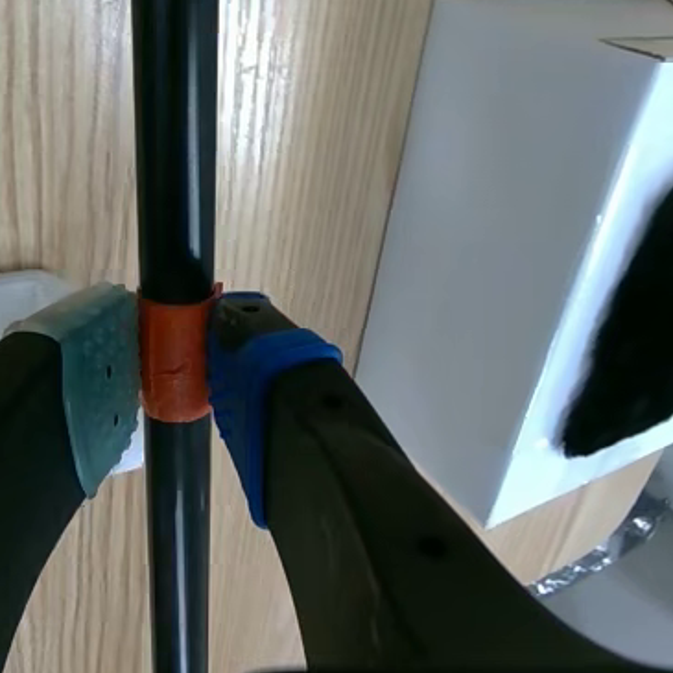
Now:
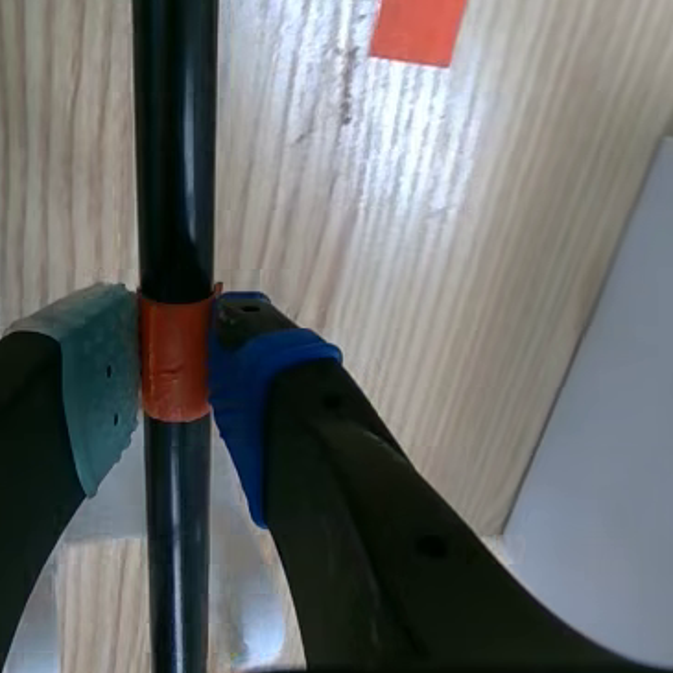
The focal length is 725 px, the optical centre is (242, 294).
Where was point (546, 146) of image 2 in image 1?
[337, 3]
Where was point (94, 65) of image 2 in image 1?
out of view
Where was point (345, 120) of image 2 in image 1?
out of view
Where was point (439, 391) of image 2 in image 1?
[277, 244]
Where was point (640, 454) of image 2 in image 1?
[448, 272]
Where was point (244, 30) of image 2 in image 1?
out of view
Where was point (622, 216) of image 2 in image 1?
[412, 69]
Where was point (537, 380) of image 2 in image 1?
[362, 230]
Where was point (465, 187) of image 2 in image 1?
[271, 42]
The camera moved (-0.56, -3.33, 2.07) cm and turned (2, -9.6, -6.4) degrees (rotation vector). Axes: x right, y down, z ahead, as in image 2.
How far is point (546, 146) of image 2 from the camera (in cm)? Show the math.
Same point in image 1: (337, 3)
Lens distortion: small
With the camera's turn undone = (337, 3) rotated by (-2, 9.6, 6.4) degrees = (494, 40)
Parallax in y = 40 − 146 = -106 px
Pixels from centre = 40 − 294 = -254 px
Depth = (focal length × move down − pixels from centre × move ahead) ÷ parallax = (725 × (-3.33) − (-254) × 2.07) ÷ (-106) = (-2414.25 − (-525.78)) ÷ (-106) = -1888.47 ÷ (-106) = 17.8 cm
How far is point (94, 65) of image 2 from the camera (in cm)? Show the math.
Same point in image 1: out of view, so can't triangulate
Depth ≈ 13.7 cm
